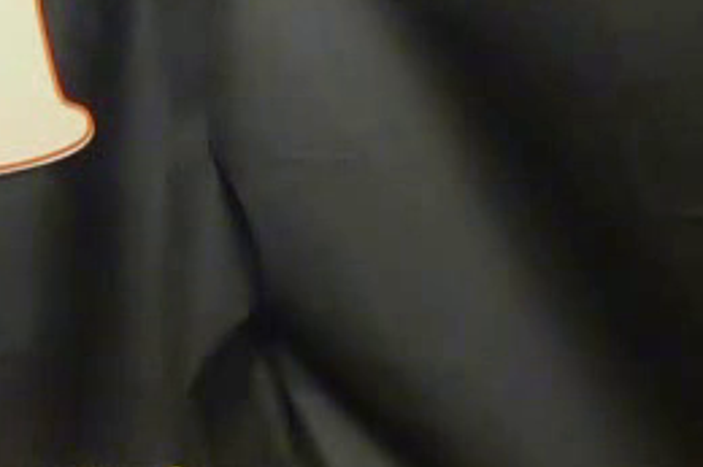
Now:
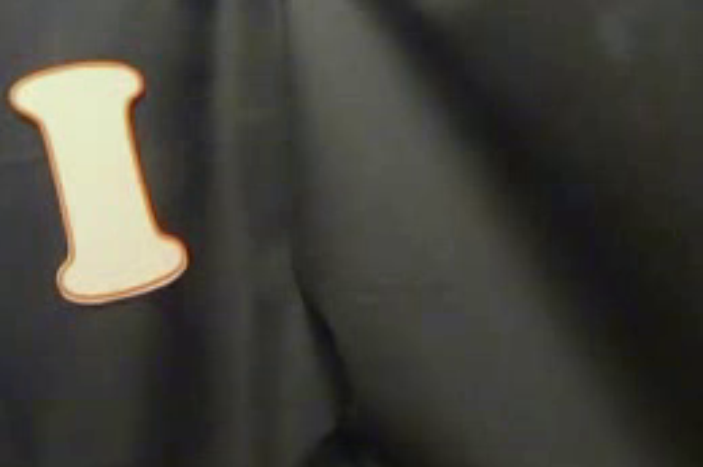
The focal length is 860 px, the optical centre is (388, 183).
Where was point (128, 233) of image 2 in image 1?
[31, 101]
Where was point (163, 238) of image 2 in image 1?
[69, 107]
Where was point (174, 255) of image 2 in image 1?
[80, 125]
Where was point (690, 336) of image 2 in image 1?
[622, 229]
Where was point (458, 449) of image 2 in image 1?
[372, 344]
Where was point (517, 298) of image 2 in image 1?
[438, 182]
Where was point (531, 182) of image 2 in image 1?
[456, 56]
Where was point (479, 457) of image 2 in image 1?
[395, 354]
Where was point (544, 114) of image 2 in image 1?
out of view
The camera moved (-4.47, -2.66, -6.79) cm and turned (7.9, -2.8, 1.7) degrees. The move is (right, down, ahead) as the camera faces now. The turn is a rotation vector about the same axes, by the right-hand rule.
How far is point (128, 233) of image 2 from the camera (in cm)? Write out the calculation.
Match in image 1: (31, 101)
Lens distortion: too large to triangulate
Estimated depth ≈ 100.1 cm
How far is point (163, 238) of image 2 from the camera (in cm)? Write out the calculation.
Match in image 1: (69, 107)
Lens distortion: too large to triangulate
Estimated depth ≈ 103.4 cm
